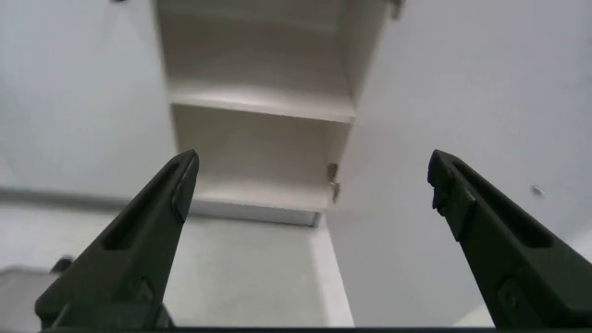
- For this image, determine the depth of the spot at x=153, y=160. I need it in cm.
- 67.5 cm.
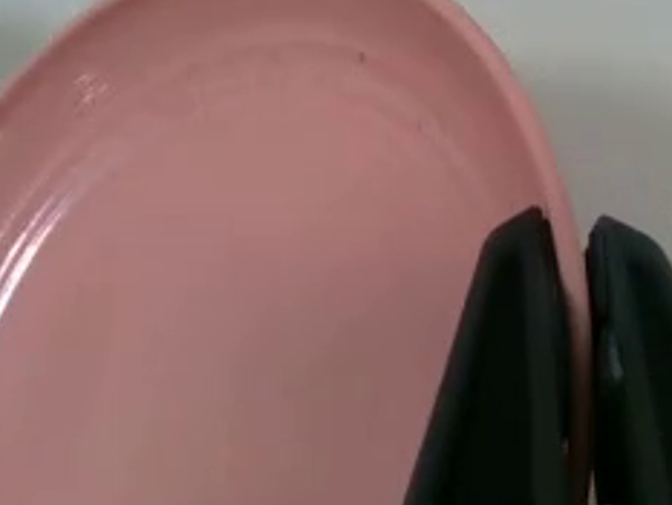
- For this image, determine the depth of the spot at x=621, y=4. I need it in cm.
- 19.5 cm.
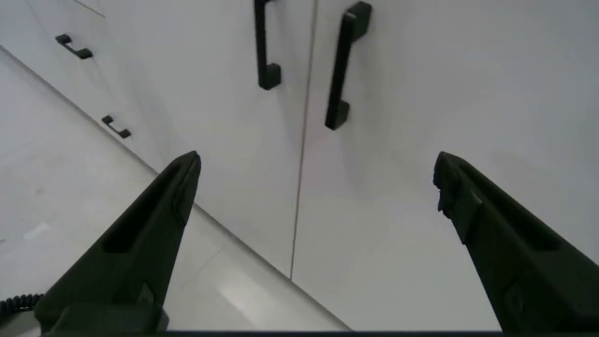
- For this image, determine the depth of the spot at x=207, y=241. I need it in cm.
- 78.0 cm.
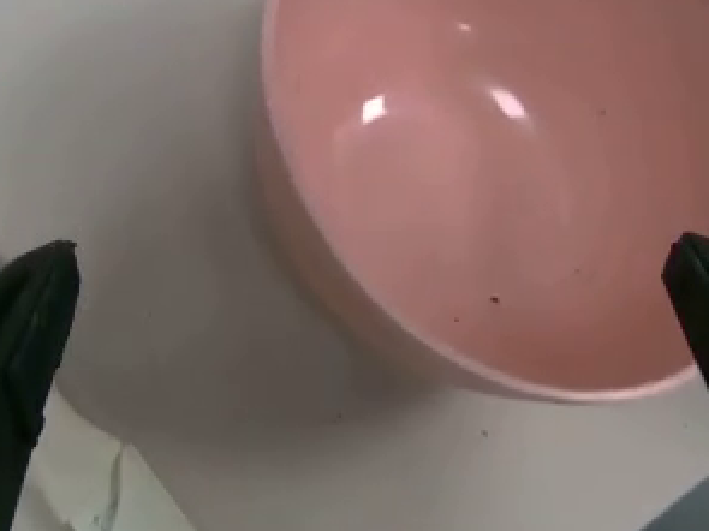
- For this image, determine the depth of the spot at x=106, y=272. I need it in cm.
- 22.4 cm.
